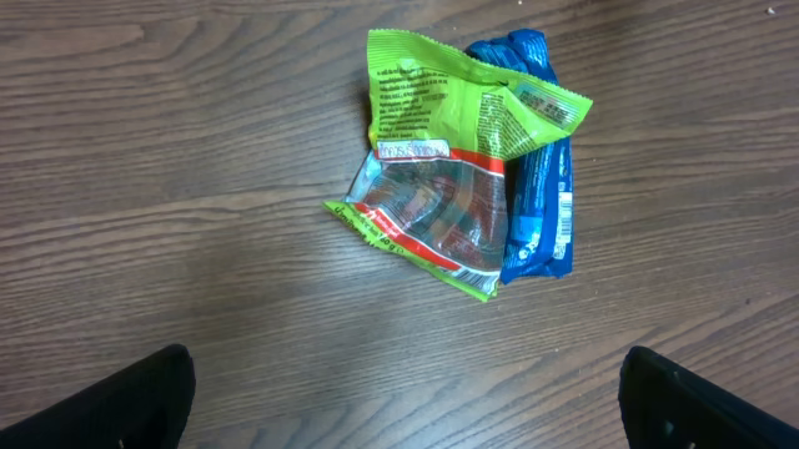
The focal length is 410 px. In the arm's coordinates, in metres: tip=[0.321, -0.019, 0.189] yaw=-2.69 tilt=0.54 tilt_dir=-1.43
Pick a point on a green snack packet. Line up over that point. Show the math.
Green snack packet: at (465, 112)
Where the gripper would land: (350, 287)
Gap right in the image ~ 0.064 m
Gap up in the image ~ 0.110 m
Image right, in the arm's axes = (cos(yaw), sin(yaw)) = (cos(-2.69), sin(-2.69)) = (-0.900, -0.436)
Image up, in the arm's axes = (-sin(yaw), cos(yaw)) = (0.436, -0.900)
Move = gap right * image right + gap up * image up = 0.064 * (-0.900, -0.436) + 0.110 * (0.436, -0.900) = (-0.010, -0.127) m
Goal = tip + move = (0.321, -0.019) + (-0.010, -0.127) = (0.311, -0.146) m
Length of the move = sqrt((-0.010)**2 + (-0.127)**2) = 0.127 m
Lined up before the move (within 0.02 m)? 0.127 >= 0.02, so no
